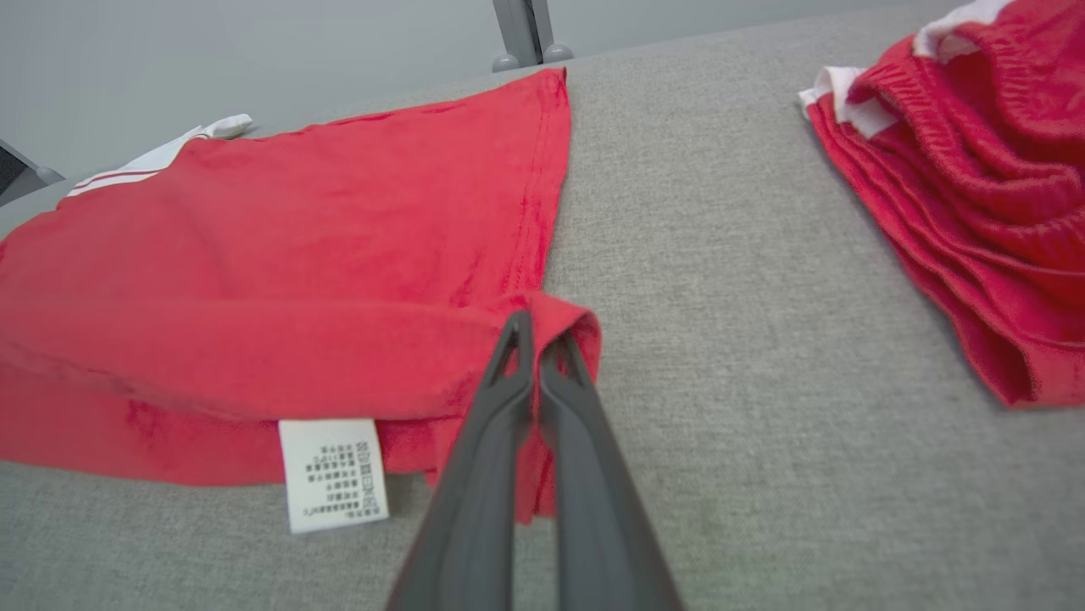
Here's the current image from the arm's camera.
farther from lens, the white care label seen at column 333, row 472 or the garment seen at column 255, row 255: the garment
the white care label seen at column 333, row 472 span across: 25 mm
